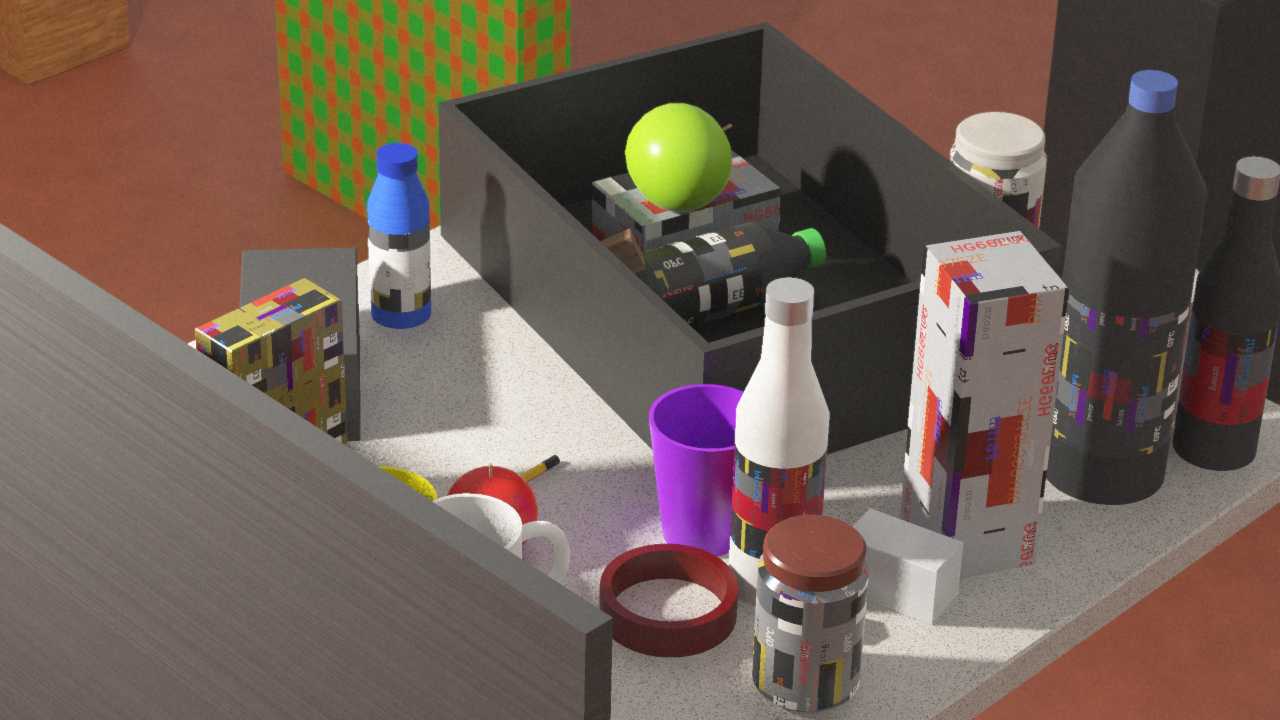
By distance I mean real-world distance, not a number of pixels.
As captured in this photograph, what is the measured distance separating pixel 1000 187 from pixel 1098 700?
1.27 meters

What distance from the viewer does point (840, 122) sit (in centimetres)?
231.6

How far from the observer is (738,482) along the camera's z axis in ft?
6.25

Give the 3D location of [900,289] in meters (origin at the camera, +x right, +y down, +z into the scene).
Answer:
(0.183, -0.049, 2.052)

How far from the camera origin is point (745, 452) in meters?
1.89

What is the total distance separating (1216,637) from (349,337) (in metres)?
1.66

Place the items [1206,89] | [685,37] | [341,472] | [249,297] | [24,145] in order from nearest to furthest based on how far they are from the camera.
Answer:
[341,472]
[249,297]
[1206,89]
[24,145]
[685,37]

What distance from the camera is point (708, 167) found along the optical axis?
220.2 centimetres

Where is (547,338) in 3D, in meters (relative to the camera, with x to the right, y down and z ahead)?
(-0.070, -0.016, 2.201)

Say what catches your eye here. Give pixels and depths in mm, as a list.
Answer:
- bottle (1127,302): 1956 mm

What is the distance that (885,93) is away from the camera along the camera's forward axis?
4.54 metres

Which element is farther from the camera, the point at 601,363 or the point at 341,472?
the point at 601,363

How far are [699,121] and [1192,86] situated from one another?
51.93 inches

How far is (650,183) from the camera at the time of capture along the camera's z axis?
2.21 metres

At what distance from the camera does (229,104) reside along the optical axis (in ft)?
14.63

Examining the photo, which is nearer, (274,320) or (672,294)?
(274,320)

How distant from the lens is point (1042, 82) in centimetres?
458.1

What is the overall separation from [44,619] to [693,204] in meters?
0.58
